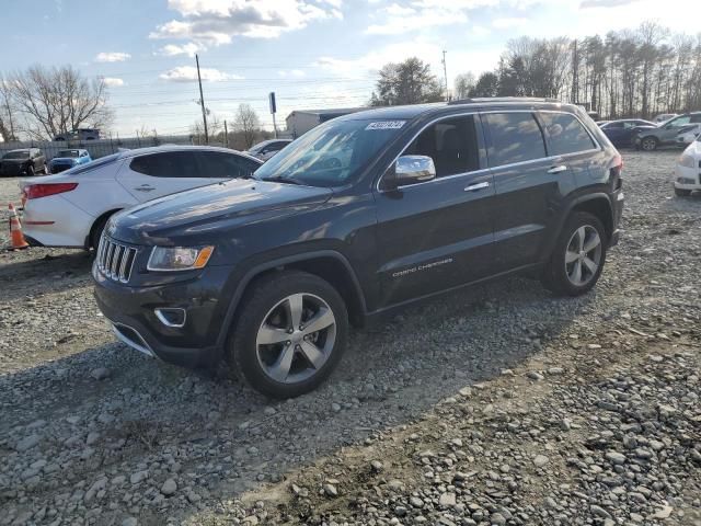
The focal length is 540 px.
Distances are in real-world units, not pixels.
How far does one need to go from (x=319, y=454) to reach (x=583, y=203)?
3.57 m

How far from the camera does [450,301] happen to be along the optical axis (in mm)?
5285

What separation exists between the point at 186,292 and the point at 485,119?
112 inches

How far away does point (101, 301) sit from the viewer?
12.0 feet

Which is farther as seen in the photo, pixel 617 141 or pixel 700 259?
pixel 617 141

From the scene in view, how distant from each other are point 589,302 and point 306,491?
3.54 m

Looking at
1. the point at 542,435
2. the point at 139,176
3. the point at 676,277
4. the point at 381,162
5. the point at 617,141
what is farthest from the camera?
the point at 617,141

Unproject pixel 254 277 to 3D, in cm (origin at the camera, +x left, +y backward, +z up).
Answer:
(60, -340, -9)

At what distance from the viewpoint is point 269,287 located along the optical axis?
3.35m

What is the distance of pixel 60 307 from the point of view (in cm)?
583

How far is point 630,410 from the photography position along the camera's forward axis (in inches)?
128

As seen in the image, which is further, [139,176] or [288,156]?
[139,176]

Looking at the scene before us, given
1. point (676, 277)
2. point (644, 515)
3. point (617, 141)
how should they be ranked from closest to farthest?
point (644, 515) → point (676, 277) → point (617, 141)

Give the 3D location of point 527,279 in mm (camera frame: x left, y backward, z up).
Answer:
(-1888, -5816, -181)

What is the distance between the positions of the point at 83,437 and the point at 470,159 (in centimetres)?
339

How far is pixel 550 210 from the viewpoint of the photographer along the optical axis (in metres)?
4.83

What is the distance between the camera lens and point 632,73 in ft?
220

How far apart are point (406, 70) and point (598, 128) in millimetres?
62662

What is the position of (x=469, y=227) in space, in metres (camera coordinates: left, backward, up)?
(-0.93, -4.29, 0.28)

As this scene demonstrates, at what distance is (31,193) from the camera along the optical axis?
23.1ft

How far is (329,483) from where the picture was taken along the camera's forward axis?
9.08 ft

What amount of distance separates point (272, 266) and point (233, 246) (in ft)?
0.89

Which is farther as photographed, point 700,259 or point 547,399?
point 700,259
